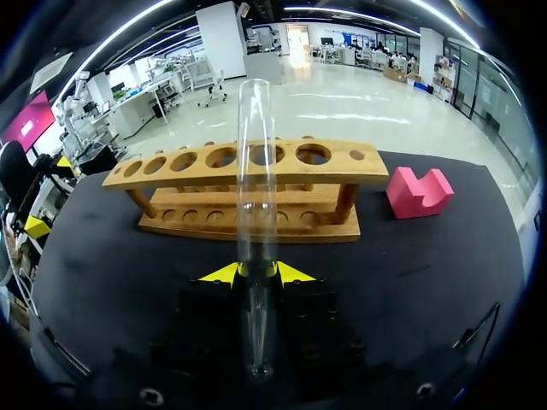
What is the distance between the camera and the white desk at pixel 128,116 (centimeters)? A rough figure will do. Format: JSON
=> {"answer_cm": 249}
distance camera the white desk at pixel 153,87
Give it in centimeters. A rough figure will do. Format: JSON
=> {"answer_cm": 234}
